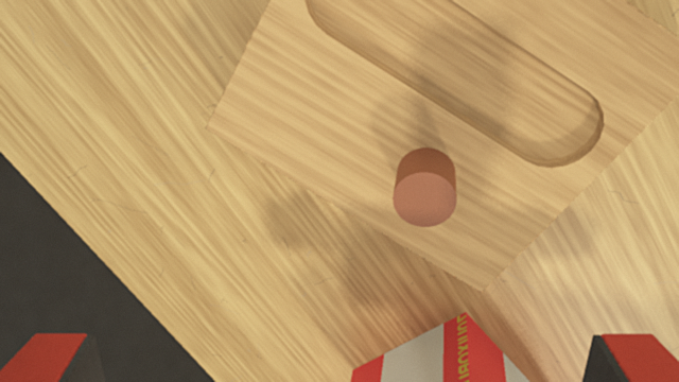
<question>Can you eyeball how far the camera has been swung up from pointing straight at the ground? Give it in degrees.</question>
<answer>31</answer>
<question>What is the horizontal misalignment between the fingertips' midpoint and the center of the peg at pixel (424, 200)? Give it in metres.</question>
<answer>0.033</answer>
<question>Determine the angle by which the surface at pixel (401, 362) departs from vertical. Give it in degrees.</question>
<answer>0</answer>
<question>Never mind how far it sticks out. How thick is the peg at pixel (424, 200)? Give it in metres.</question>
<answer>0.024</answer>
